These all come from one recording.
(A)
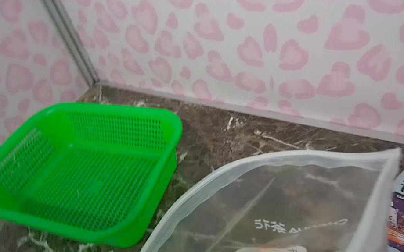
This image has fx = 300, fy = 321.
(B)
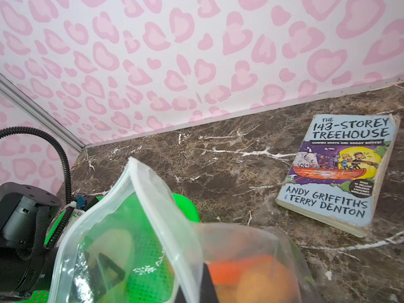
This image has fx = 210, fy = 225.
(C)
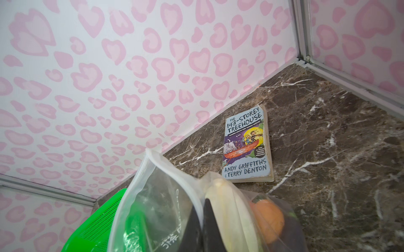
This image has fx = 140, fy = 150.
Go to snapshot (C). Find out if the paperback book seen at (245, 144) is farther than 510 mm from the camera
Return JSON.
{"value": false}
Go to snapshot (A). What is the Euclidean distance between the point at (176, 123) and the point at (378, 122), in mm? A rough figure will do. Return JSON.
{"value_mm": 392}
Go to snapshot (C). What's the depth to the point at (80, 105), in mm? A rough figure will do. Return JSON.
{"value_mm": 479}
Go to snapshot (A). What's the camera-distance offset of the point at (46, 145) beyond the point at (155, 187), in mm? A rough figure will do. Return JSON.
{"value_mm": 224}
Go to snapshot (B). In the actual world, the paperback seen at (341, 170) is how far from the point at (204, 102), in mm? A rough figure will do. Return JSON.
{"value_mm": 371}
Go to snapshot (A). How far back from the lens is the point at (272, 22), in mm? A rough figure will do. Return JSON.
{"value_mm": 561}
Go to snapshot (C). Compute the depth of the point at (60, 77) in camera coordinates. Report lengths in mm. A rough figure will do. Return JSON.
{"value_mm": 420}
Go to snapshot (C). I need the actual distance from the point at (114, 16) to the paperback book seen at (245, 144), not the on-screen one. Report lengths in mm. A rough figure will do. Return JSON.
{"value_mm": 459}
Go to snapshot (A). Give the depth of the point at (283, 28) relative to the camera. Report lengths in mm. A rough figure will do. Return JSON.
{"value_mm": 554}
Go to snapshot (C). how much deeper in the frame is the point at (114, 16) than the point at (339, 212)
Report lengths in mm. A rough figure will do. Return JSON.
{"value_mm": 117}
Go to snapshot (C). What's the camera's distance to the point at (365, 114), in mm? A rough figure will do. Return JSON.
{"value_mm": 290}
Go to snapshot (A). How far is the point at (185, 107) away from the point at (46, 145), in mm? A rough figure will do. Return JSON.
{"value_mm": 328}
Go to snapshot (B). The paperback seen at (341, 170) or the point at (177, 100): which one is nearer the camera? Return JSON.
{"value": "paperback seen at (341, 170)"}
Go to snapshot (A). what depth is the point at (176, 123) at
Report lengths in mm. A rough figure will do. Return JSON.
{"value_mm": 554}
